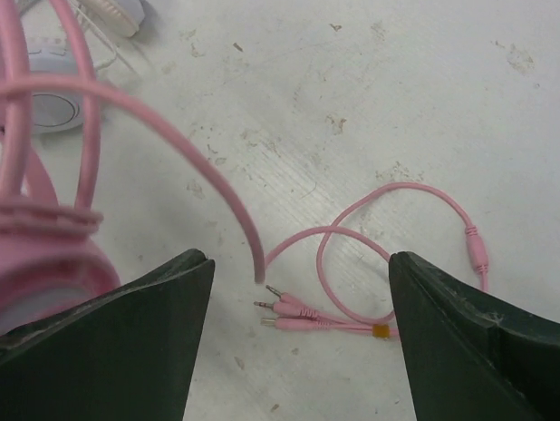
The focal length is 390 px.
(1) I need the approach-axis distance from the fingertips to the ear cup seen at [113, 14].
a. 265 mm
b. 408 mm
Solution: a
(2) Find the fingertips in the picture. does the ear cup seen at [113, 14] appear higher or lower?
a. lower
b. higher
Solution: b
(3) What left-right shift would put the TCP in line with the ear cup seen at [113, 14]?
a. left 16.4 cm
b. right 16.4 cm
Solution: a
